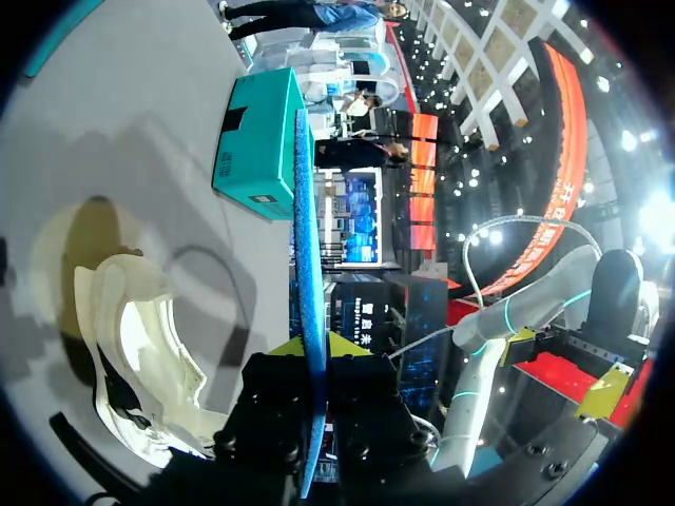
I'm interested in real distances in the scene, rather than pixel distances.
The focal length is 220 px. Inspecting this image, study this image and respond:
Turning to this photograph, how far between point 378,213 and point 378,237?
61.5 cm

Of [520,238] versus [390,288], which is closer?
[390,288]

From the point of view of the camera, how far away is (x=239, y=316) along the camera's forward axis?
0.501 m

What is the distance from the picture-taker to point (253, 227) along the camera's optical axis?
0.588 meters

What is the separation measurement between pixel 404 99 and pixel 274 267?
260.64 inches

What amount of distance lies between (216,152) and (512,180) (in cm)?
498.5

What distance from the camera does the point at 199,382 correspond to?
0.164 metres

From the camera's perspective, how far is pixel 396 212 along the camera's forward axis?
544.0cm

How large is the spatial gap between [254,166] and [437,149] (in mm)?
6317

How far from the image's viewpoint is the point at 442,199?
5.249 m

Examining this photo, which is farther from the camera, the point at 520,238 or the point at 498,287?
the point at 498,287

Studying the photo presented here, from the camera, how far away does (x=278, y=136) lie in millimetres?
362

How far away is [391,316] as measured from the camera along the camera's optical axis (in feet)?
8.502

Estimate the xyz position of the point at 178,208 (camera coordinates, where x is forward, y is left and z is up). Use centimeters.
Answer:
(28.5, 23.5, 6.9)

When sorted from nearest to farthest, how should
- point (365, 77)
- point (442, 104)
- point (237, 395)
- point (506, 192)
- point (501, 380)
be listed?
point (237, 395)
point (501, 380)
point (506, 192)
point (365, 77)
point (442, 104)

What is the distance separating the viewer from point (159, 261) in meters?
0.247

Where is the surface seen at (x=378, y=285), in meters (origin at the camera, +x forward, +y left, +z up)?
(2.586, -0.565, -0.387)

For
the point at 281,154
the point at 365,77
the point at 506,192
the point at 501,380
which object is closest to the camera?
the point at 281,154

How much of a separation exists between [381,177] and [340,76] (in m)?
2.825

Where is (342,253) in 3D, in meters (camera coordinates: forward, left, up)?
(5.485, -0.292, -0.026)

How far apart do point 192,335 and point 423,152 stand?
6290mm

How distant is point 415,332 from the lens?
94.84 inches

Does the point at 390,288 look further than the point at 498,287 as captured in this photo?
No
